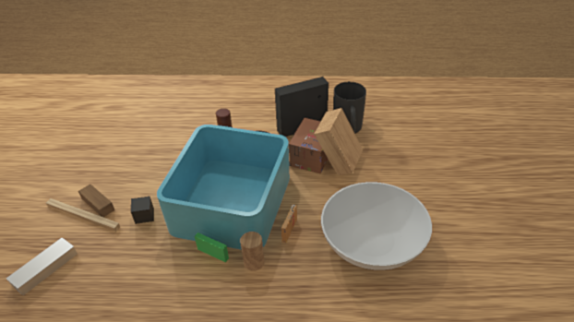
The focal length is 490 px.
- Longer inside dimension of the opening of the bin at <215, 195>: 200 millimeters
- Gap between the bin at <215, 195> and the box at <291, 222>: 27 millimeters
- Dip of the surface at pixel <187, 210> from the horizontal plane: 89°
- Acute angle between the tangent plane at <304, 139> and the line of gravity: 90°
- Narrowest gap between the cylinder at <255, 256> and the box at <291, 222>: 48 millimeters
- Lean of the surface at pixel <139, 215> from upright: 2°
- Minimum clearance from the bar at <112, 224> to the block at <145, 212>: 27 millimeters
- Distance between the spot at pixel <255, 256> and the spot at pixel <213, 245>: 78 millimeters
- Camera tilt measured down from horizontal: 42°
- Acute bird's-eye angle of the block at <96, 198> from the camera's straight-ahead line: 45°
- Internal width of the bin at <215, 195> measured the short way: 172 millimeters
